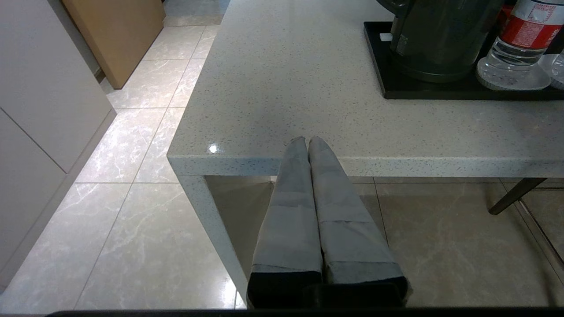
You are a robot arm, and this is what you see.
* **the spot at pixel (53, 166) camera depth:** 1.309 m
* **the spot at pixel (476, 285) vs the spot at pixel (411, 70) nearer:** the spot at pixel (411, 70)
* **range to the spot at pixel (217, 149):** 0.378 m
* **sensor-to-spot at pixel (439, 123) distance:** 0.402 m
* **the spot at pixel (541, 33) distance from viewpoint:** 0.378 m
